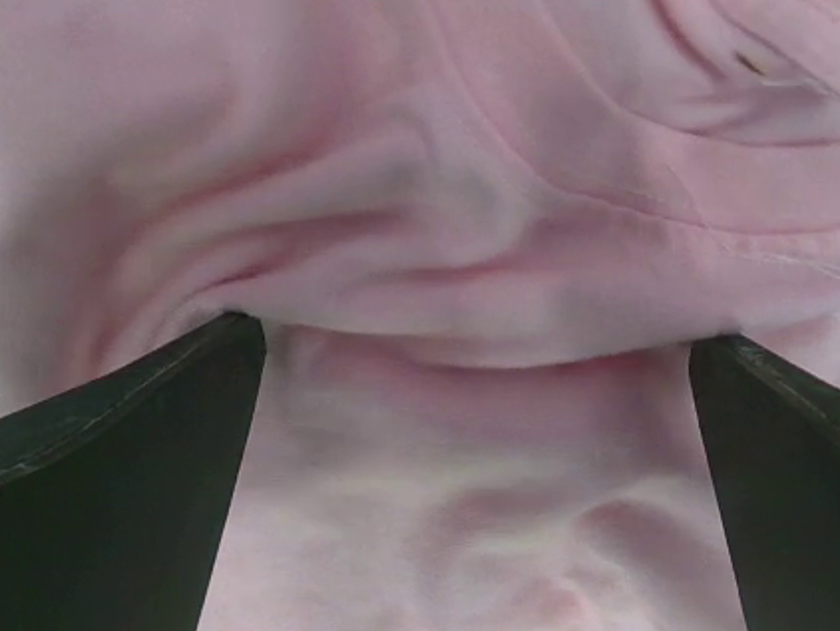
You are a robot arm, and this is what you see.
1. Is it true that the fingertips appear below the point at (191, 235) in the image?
Yes.
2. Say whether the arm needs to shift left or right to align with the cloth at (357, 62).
Left.
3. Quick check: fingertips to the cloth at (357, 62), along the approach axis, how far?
0.029 metres.
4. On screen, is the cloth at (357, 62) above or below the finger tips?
Above.
